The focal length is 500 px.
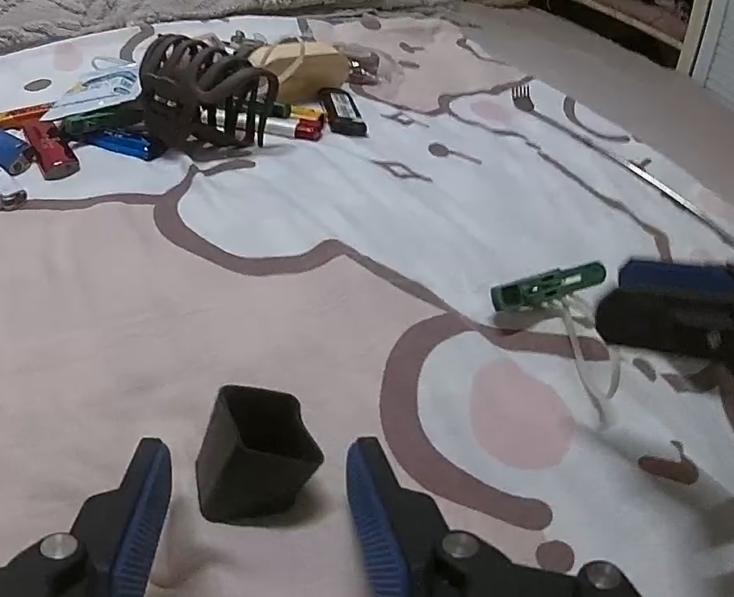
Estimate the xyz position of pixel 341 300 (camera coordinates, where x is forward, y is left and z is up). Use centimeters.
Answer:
(18.7, 0.9, -0.1)

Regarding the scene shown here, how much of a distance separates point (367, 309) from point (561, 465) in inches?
3.52

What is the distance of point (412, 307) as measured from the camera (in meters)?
0.191

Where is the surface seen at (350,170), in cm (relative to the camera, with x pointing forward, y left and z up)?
(27.1, 0.8, 7.1)

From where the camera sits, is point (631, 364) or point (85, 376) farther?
point (631, 364)

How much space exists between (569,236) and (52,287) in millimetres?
262

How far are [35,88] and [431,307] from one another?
36.2 cm

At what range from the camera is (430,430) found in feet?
0.487

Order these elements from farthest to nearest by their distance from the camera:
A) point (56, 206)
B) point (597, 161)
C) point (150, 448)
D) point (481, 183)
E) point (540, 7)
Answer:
point (540, 7)
point (597, 161)
point (481, 183)
point (56, 206)
point (150, 448)

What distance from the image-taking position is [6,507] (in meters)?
0.101

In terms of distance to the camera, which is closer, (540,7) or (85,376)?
(85,376)

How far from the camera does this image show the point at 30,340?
0.147 meters

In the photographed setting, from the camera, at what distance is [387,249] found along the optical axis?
217mm

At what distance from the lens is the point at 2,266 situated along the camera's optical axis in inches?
6.82

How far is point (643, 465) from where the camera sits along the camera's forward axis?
5.86 inches

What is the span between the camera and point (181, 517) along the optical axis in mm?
115

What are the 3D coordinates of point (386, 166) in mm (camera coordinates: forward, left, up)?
(284, -13, 76)

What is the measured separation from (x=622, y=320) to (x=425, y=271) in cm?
9.4

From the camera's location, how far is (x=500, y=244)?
24.3cm

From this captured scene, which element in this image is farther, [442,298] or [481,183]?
[481,183]

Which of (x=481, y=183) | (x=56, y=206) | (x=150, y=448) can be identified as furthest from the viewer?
(x=481, y=183)

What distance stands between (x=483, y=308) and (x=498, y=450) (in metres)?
0.068
